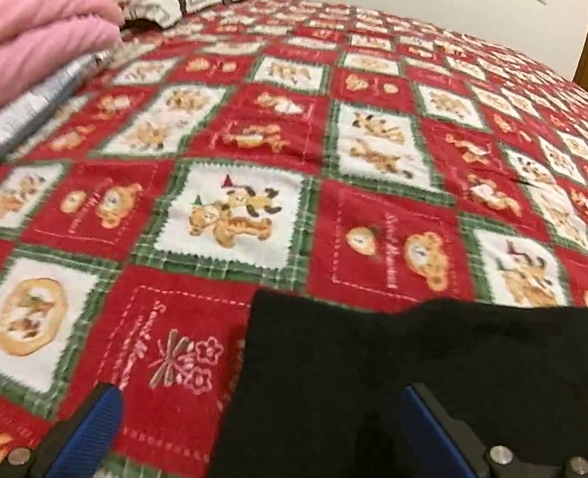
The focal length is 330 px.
Compare the surface at (11, 378) with the bed at pixel (376, 100): which one is closer to the camera? surface at (11, 378)
Can you tell me which is farther away, the surface at (508, 92) or the surface at (241, 374)? surface at (508, 92)
At what distance from the camera does the surface at (425, 46) appear (centimeters)? 59.0
Of the surface at (287, 298) and the surface at (337, 263), which sits deeper in the scene? surface at (337, 263)
Is the surface at (5, 427) more distant from the camera than 4 cm? (Y/N) Y.
